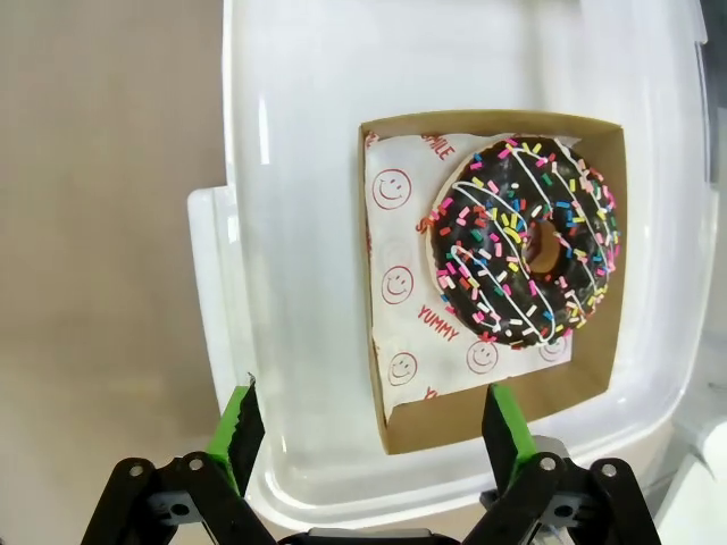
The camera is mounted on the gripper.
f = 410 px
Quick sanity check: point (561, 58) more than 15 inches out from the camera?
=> no
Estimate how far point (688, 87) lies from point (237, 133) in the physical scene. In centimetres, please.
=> approximately 27.9 centimetres
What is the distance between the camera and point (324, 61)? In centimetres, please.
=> approximately 15.8 centimetres
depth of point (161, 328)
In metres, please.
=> approximately 0.179 metres
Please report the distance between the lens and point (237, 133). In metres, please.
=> approximately 0.153 metres
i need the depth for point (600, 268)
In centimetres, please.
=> approximately 16.3 centimetres
